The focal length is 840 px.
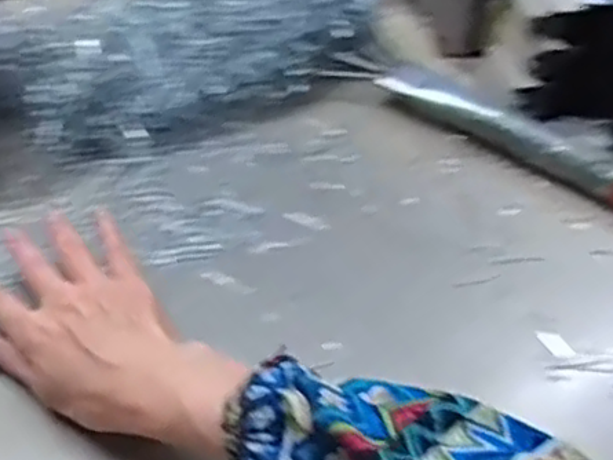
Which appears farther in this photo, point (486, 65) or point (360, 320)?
point (486, 65)

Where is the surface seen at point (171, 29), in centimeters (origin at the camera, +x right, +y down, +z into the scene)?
(-9.9, -14.7, 60.9)

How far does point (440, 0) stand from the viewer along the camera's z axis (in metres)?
0.71

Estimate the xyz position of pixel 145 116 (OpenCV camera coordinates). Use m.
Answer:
(-0.117, -0.082, 0.601)

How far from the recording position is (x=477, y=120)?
2.074 ft

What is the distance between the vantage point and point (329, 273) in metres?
0.55

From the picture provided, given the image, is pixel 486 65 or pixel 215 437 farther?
pixel 486 65

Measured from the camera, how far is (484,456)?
1.115 ft

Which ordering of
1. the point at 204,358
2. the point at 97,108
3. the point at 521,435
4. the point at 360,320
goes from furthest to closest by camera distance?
the point at 97,108, the point at 360,320, the point at 204,358, the point at 521,435

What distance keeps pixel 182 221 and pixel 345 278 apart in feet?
0.39

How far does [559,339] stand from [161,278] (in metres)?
0.24

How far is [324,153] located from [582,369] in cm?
22.0

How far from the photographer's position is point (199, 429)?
393 millimetres

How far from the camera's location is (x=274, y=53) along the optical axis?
63.6 centimetres

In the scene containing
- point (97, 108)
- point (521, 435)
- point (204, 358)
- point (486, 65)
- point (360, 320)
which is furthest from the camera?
point (486, 65)

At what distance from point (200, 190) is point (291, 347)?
0.14 meters

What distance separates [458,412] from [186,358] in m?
0.14

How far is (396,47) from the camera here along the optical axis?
0.75 m

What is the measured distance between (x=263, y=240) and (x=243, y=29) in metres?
0.17

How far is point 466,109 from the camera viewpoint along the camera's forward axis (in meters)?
0.63

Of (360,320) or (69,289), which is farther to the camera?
(360,320)

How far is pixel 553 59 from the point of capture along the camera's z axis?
2.089 ft

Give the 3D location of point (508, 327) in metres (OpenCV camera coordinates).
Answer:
(0.120, 0.058, 0.530)
